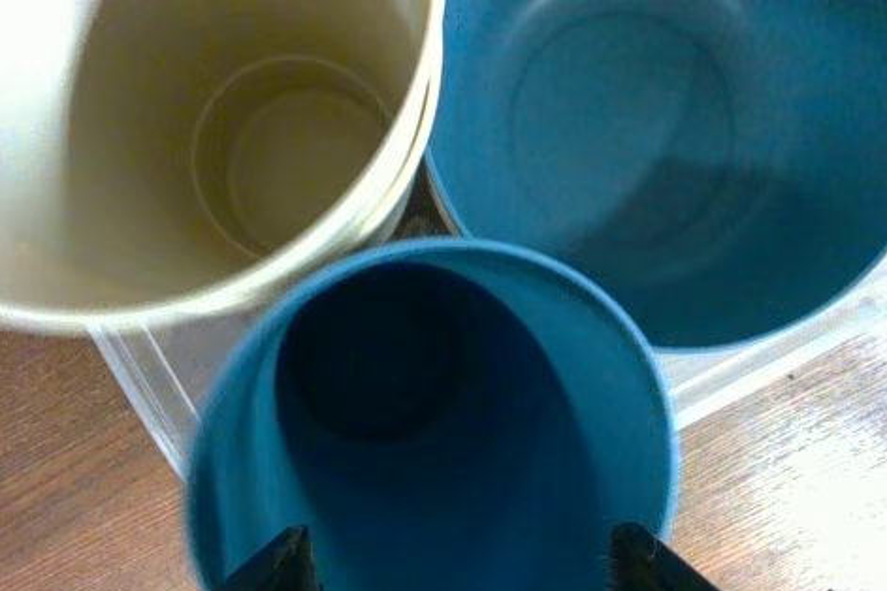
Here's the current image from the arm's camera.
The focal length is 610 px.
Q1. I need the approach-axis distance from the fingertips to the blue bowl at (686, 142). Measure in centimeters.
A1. 19

